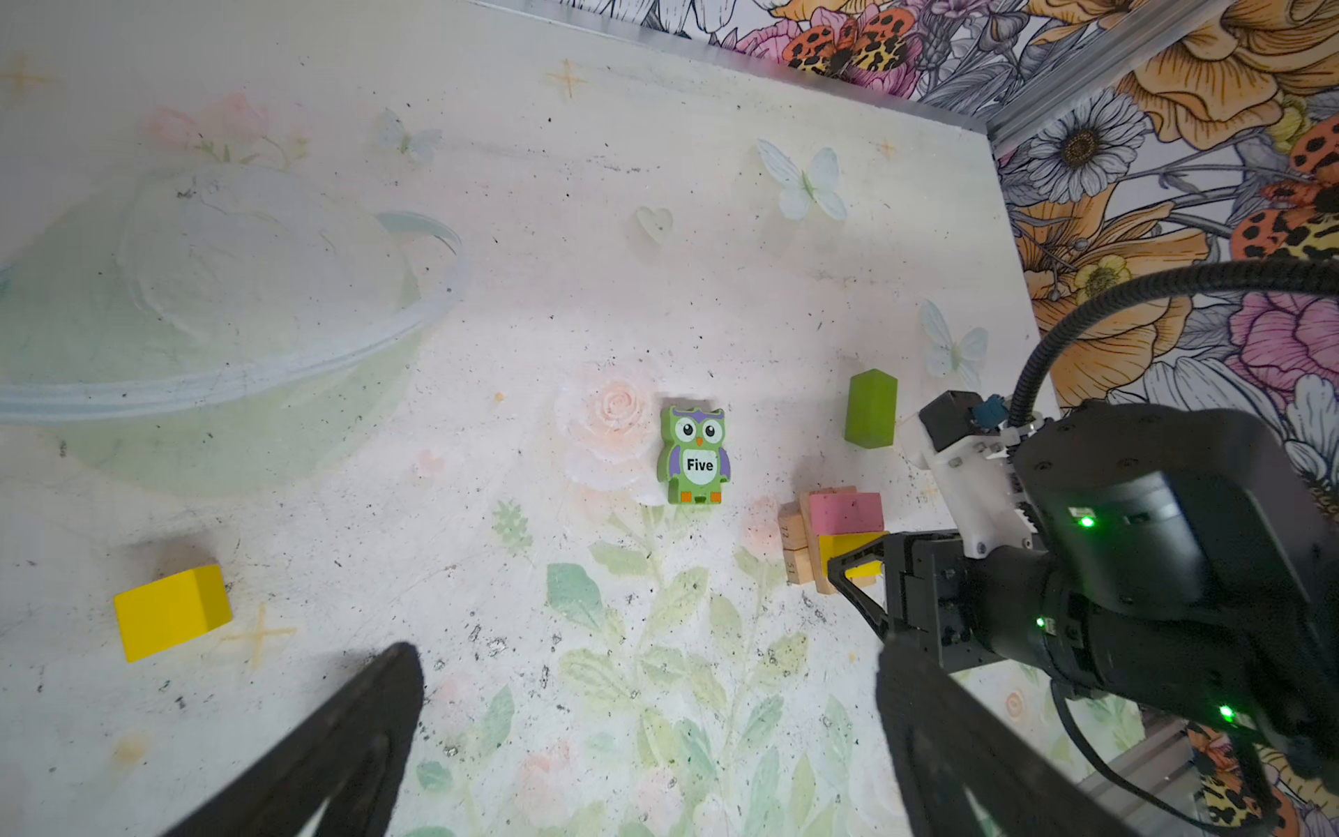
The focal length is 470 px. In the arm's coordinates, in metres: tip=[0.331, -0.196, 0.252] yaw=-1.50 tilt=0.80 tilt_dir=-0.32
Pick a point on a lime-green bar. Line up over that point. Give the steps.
Lime-green bar: pixel (870, 409)
Spot straight below the gripper: (515, 581)
Gap right in the image ≈ 0.296 m
Gap up in the image ≈ 0.125 m
Image right, in the arm's axes = (cos(yaw), sin(yaw)) = (cos(-1.50), sin(-1.50)) = (0.071, -0.997)
Image up, in the arm's axes = (-sin(yaw), cos(yaw)) = (0.997, 0.071)
Move = gap right · image right + gap up · image up = 0.296 · (0.071, -0.997) + 0.125 · (0.997, 0.071) = (0.146, -0.286) m
New position = tip + move = (0.331, -0.196) + (0.146, -0.286) = (0.477, -0.482) m
Length of the move = √(0.146² + (-0.286)²) = 0.321 m
Lined up already (within 0.02 m)? 0.321 ≥ 0.02, so no
